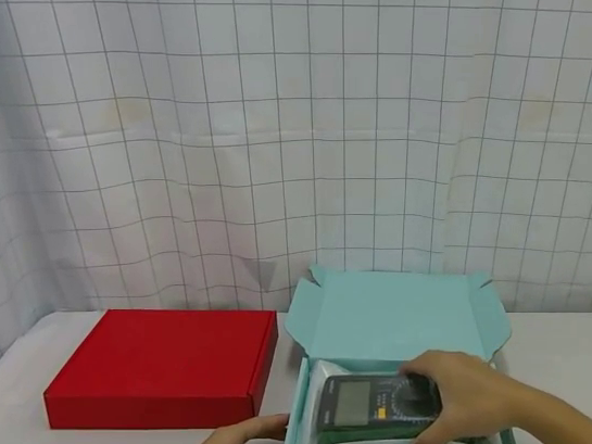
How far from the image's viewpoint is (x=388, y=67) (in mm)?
663

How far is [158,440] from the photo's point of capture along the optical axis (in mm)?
578

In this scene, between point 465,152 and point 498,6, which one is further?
point 465,152

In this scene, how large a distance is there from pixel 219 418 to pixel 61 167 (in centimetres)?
40.4

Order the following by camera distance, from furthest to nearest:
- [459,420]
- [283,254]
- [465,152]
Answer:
[283,254] > [465,152] > [459,420]

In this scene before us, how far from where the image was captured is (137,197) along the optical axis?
2.508 feet

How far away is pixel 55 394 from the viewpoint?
630 millimetres

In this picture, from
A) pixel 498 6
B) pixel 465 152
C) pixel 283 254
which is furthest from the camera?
pixel 283 254

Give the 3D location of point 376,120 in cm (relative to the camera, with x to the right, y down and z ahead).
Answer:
(11.0, -15.5, 69.9)

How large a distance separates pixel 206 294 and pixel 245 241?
12.7 centimetres

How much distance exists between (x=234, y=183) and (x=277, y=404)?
12.51 inches

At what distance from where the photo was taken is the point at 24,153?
0.708m

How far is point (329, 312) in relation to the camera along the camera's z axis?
2.391 feet

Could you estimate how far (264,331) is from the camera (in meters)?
0.695

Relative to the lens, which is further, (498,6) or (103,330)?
(103,330)

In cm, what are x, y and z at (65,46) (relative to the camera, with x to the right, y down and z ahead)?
(-27.2, -23.3, 65.7)

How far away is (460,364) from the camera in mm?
512

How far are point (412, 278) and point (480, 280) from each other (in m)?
0.105

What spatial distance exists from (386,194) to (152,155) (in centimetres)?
32.9

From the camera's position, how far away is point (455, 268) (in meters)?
0.806

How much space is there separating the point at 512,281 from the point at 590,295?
5.37 inches

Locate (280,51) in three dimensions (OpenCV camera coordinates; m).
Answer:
(-0.018, -0.240, 0.656)

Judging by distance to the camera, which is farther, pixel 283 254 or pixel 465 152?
pixel 283 254
